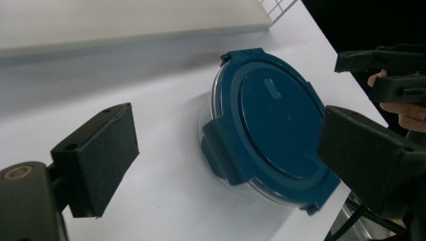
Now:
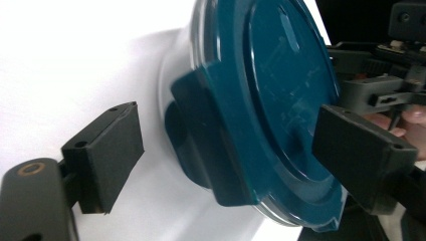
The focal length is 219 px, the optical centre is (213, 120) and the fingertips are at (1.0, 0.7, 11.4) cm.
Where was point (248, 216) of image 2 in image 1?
[275, 212]
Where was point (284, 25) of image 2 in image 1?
[267, 85]
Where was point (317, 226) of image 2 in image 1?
[300, 205]
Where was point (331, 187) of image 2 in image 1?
[316, 184]
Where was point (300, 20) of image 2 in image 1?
[284, 76]
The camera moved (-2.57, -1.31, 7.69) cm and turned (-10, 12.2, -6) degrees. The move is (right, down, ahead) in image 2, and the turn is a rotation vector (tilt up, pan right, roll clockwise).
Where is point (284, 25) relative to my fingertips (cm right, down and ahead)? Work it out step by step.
Match in image 1: (267, 85)
Lens distortion: small
With the camera's turn undone = (267, 85) rotated by (10, -12.2, 6) degrees = (226, 50)
Shift in x = 226 - 284 = -58 px
Pixels from centre = 226 - 213 = 13 px
Depth = (focal length × move right - pixels from centre × move ahead) / shift = (219 × (-2.57) - 13 × 7.69) / (-58) = (-562.83 - 99.97) / (-58) = -662.8 / (-58) = 11.4 cm
Right of the camera = (x - centre x) × depth / focal length = (284 - 213) × 11.4 / 219 = 3.7 cm
Down from the camera = (y - centre y) × depth / focal length = (25 - 120) × 11.4 / 219 = -4.9 cm
From the fingertips = (right, down, depth) - fingertips = (3.7, -4.9, 11.4) - (1.0, 0.7, 11.4) = (2.7, -5.6, 0.0) cm
Is that point where the fingertips would close? no
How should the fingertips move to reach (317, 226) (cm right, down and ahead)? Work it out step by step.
Match in image 1: (300, 205)
Lens distortion: small
With the camera's turn undone = (300, 205) rotated by (10, -12.2, 6) degrees = (240, 165)
Shift in x = 240 - 317 = -77 px
Pixels from centre = 240 - 213 = 27 px
Depth = (focal length × move right - pixels from centre × move ahead) / shift = (219 × (-2.57) - 27 × 7.69) / (-77) = (-562.83 - 207.63) / (-77) = -770.46 / (-77) = 10.0 cm
Right of the camera = (x - centre x) × depth / focal length = (317 - 213) × 10.0 / 219 = 4.7 cm
Down from the camera = (y - centre y) × depth / focal length = (226 - 120) × 10.0 / 219 = 4.8 cm
From the fingertips = (right, down, depth) - fingertips = (4.7, 4.8, 10.0) - (1.0, 0.7, 11.4) = (3.7, 4.1, -1.4) cm
Is that point where the fingertips would close? no
